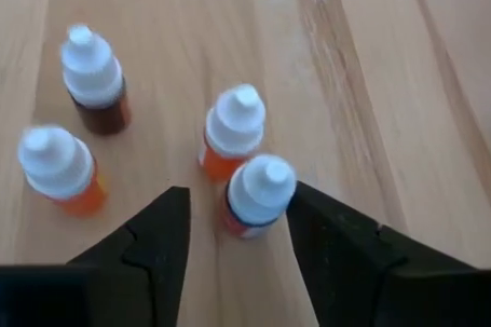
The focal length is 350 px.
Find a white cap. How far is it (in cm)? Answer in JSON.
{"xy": [264, 179], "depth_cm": 8.2}
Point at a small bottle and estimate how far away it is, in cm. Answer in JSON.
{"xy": [92, 69], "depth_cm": 10.0}
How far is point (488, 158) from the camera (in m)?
0.146
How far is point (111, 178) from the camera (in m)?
0.127
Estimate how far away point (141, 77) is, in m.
0.145
